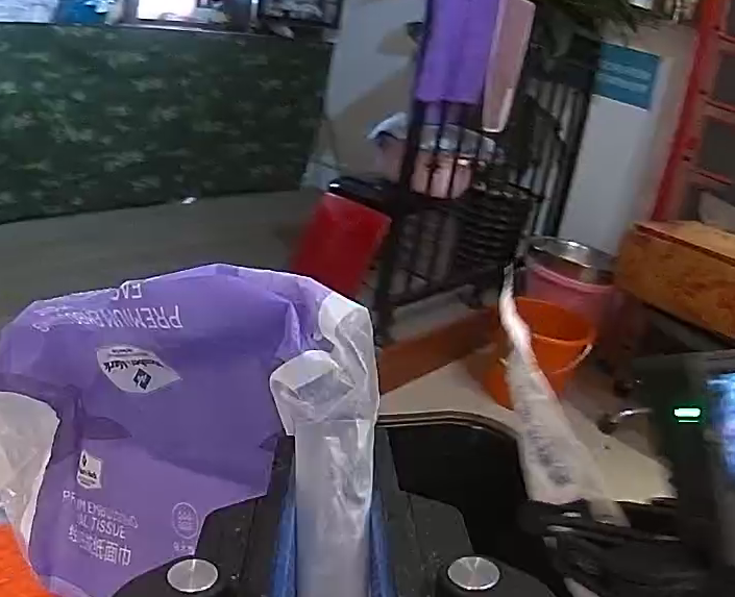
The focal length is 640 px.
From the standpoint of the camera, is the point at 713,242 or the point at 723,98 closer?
the point at 713,242

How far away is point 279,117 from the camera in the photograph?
2802mm

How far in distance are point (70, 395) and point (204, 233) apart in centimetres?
221.3

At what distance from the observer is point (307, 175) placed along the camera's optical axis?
10.148 ft

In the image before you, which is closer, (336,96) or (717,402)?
(717,402)

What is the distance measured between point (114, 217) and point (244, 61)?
0.88 metres

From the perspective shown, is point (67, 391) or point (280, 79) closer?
point (67, 391)

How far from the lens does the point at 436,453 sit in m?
0.60

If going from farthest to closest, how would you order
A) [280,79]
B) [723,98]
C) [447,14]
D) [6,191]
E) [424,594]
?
1. [280,79]
2. [6,191]
3. [723,98]
4. [447,14]
5. [424,594]

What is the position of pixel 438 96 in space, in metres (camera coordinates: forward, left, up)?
(1.471, -0.172, 0.482)

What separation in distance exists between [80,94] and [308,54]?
1123mm

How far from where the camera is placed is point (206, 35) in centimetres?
239.7

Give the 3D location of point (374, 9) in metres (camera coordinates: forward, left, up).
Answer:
(2.743, -0.045, 1.329)

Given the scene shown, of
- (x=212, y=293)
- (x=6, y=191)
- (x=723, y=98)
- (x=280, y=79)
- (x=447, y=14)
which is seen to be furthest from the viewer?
(x=280, y=79)

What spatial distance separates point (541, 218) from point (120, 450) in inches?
93.38

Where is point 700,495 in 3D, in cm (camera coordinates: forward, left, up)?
(19.9, -11.9, -7.0)

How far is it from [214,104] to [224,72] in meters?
0.14

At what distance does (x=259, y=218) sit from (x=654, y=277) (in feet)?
5.12

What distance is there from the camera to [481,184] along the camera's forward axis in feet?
6.68

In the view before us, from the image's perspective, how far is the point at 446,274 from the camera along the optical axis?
1.93 metres

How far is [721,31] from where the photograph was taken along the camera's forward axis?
1673 mm

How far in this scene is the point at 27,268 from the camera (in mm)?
1740

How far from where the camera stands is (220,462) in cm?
14.1
